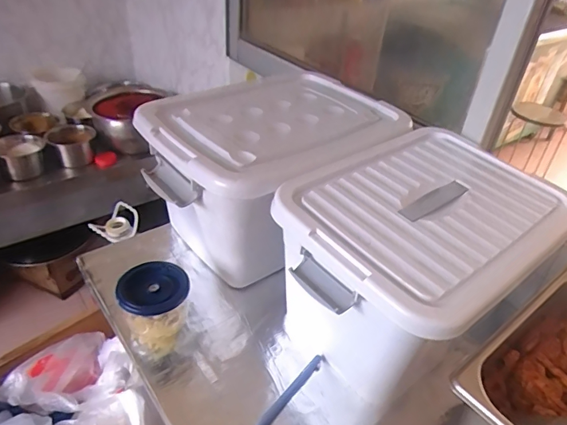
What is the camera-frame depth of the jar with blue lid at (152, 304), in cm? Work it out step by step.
Edge pixels: (153, 261), (154, 359)
True size across the line of sight ~ 14.7 cm
Size in pixels = sqrt((154 - 153)**2 + (359 - 261)**2) = 98 px
Focal length ~ 430 px
Distance from the camera = focal length * true size / size in pixels = 430 * 14.7 / 98 = 64.5 cm
